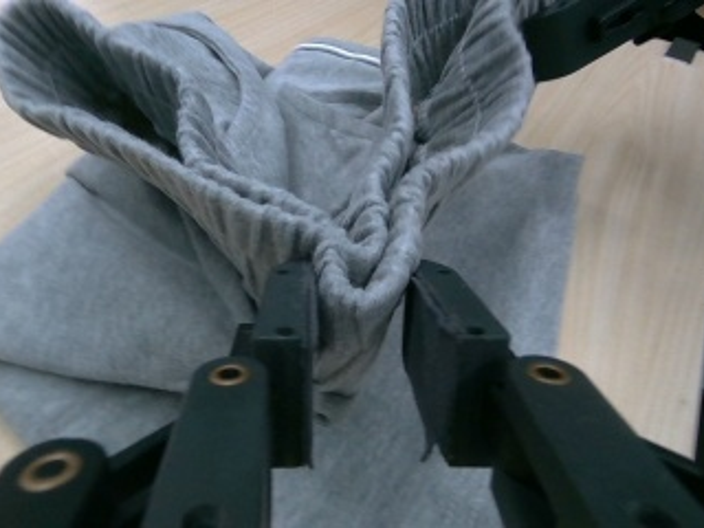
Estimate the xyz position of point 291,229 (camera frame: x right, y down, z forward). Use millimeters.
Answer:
(-14, -8, 109)

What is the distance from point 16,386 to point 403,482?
0.415 feet

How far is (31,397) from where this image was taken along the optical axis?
0.141 meters

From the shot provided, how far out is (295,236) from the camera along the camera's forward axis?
110mm

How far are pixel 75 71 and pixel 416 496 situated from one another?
0.171 meters

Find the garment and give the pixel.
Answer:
[339, 221]

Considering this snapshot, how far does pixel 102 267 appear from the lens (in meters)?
0.160

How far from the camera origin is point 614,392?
7.33 inches

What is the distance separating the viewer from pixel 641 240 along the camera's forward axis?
24.8 centimetres

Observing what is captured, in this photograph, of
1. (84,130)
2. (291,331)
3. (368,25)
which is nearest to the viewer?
(291,331)

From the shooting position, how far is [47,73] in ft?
0.427

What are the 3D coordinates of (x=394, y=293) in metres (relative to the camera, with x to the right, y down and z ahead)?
(0.008, 0.006, 0.097)

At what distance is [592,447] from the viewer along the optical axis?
0.055 metres

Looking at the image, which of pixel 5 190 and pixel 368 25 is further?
pixel 368 25

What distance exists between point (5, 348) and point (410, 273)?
0.126 meters

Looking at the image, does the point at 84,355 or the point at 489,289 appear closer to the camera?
the point at 84,355

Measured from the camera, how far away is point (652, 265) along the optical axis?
237 millimetres

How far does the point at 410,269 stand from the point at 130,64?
4.31 inches
